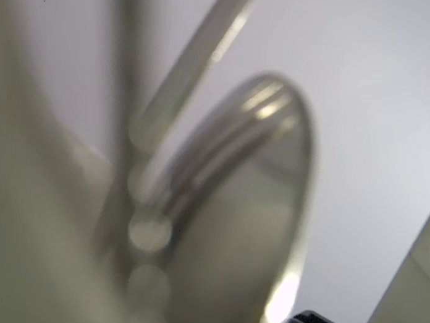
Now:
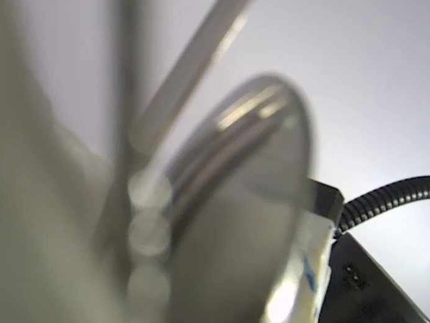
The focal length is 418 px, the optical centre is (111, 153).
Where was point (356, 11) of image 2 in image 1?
out of view
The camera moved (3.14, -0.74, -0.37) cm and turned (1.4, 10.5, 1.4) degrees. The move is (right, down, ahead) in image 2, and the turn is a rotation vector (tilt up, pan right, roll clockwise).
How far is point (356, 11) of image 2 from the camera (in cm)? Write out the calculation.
Same point in image 1: out of view, so can't triangulate
Estimated depth ≈ 67.5 cm
